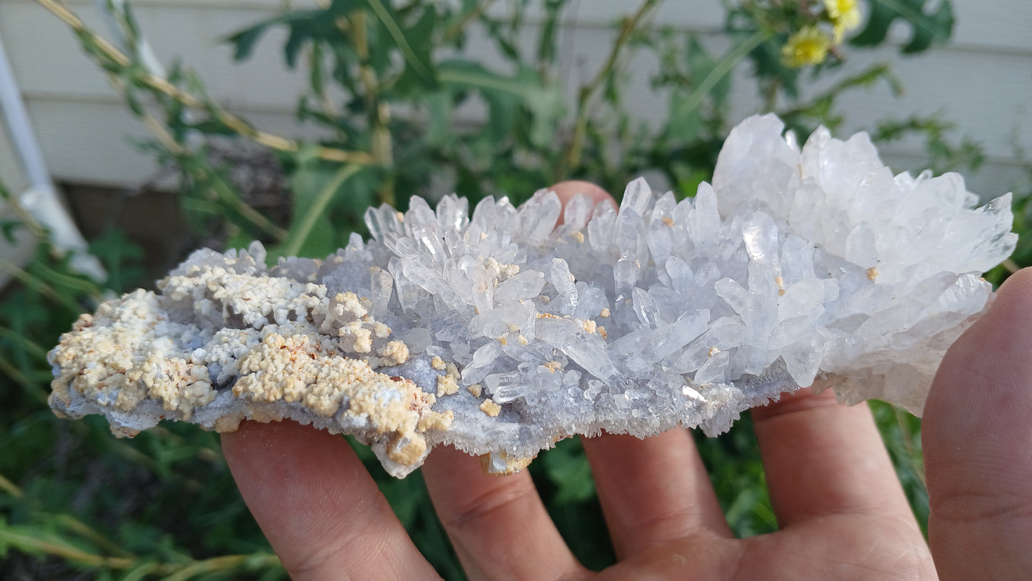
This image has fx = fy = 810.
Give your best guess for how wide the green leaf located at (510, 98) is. about 29 millimeters
